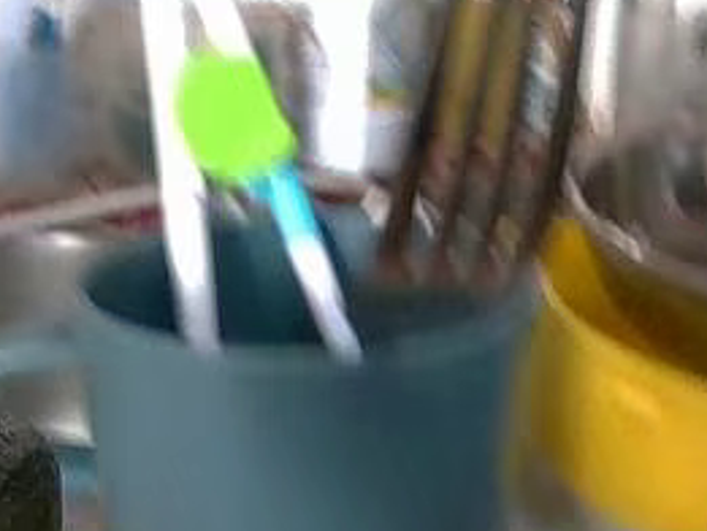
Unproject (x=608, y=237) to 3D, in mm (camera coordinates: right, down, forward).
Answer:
(54, -6, 236)

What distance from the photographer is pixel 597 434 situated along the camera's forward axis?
0.777 feet

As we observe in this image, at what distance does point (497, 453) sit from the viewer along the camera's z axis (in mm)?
192

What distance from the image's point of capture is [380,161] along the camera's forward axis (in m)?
0.636

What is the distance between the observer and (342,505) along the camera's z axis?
0.568 ft

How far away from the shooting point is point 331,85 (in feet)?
2.024

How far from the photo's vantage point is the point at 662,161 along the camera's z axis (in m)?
0.289

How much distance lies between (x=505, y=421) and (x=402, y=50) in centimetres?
46.8

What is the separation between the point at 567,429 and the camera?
24.6 cm

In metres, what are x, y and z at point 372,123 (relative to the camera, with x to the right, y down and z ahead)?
(0.010, -0.079, 0.623)

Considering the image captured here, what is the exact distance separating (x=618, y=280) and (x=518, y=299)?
50 mm

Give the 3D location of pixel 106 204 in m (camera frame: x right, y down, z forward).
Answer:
(-0.127, -0.031, 0.560)

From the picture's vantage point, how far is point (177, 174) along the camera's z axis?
21.9 centimetres

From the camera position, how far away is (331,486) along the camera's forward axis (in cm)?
17.1
